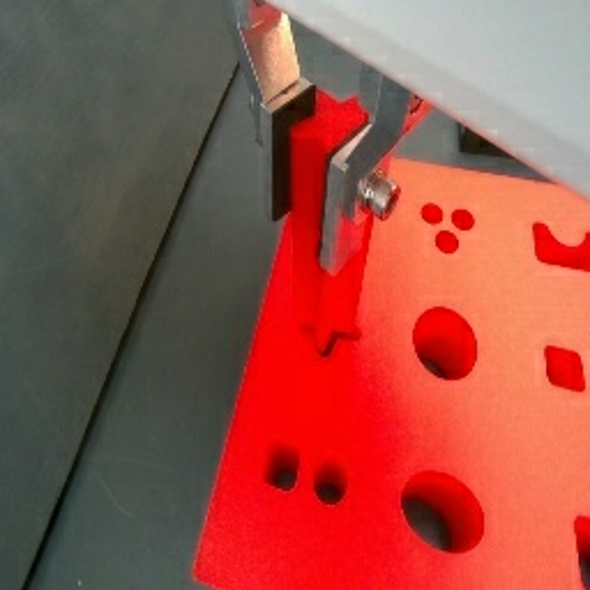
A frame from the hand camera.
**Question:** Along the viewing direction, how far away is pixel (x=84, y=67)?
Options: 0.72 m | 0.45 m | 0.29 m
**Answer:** 0.29 m

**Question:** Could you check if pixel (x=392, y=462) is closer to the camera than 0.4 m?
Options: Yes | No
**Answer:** Yes

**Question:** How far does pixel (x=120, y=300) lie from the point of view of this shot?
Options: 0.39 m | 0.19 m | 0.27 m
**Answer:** 0.27 m

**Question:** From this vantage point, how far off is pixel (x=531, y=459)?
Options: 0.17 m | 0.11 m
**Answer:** 0.17 m

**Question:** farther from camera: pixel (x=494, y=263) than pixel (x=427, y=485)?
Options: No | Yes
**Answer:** Yes

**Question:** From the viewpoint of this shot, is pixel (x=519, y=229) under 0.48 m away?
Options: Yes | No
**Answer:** Yes

